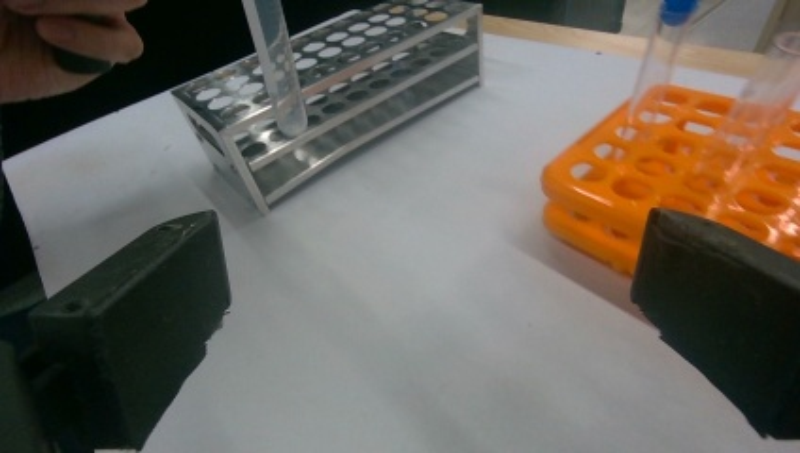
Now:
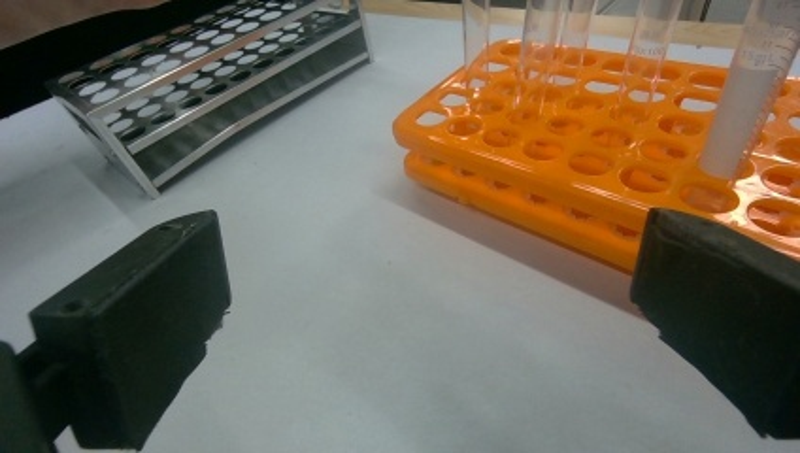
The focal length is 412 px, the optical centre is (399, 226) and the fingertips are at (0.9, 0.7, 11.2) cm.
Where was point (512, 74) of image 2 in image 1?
[676, 128]
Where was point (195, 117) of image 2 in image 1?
[312, 137]
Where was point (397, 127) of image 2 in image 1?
[547, 175]
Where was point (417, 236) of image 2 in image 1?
[557, 297]
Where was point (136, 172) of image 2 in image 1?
[252, 187]
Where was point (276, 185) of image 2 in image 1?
[392, 216]
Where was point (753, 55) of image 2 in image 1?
out of view
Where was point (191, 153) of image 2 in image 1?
[304, 171]
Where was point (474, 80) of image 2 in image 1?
[630, 130]
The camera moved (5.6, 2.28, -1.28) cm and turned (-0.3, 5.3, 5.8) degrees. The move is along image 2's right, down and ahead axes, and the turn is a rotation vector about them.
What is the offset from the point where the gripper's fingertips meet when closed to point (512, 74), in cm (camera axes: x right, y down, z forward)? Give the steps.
Same point in image 1: (676, 128)
Lens distortion: small
Without the rotation = (676, 128) rotated by (0.3, -5.3, -5.8) degrees = (614, 107)
Shift in x = 614 - 512 = 102 px
Pixels from centre = 614 - 399 = 215 px
Depth = (focal length * move right - pixels from centre * move ahead) / shift = (412 * 5.6 - 215 * (-1.28)) / 102 = (2307.2 - (-275.2)) / 102 = 2582.4 / 102 = 25.3 cm
Right of the camera = (x - centre x) * depth / focal length = (512 - 399) * 25.3 / 412 = 6.9 cm
Down from the camera = (y - centre y) * depth / focal length = (74 - 226) * 25.3 / 412 = -9.3 cm
From the fingertips = (right, down, depth) - fingertips = (6.9, -9.3, 25.3) - (0.9, 0.7, 11.2) = (6.0, -10.0, 14.1) cm
Between the fingers? no
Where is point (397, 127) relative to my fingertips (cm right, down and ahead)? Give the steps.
Same point in image 1: (547, 175)
Lens distortion: small
Without the rotation = (547, 175) rotated by (0.3, -5.3, -5.8) degrees = (500, 162)
Shift in x = 500 - 397 = 103 px
Pixels from centre = 500 - 399 = 101 px
Depth = (focal length * move right - pixels from centre * move ahead) / shift = (412 * 5.6 - 101 * (-1.28)) / 103 = (2307.2 - (-129.28)) / 103 = 2436.48 / 103 = 23.7 cm
Right of the camera = (x - centre x) * depth / focal length = (397 - 399) * 23.7 / 412 = -0.1 cm
Down from the camera = (y - centre y) * depth / focal length = (127 - 226) * 23.7 / 412 = -5.7 cm
From the fingertips = (right, down, depth) - fingertips = (-0.1, -5.7, 23.7) - (0.9, 0.7, 11.2) = (-1.0, -6.4, 12.5) cm
Between the fingers? no
